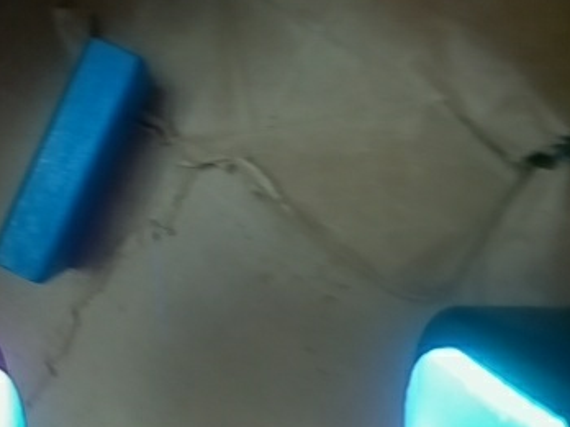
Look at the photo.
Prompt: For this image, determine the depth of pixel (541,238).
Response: I'd say 16.8 centimeters.

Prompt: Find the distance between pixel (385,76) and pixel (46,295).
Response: I get 12.5 centimeters.

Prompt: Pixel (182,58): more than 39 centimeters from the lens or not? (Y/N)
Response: N

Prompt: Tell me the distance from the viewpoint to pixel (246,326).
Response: About 16.2 centimeters.

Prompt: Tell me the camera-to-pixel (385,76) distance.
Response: The depth is 17.5 centimeters.

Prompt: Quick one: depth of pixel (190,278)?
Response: Roughly 16.2 centimeters from the viewpoint.

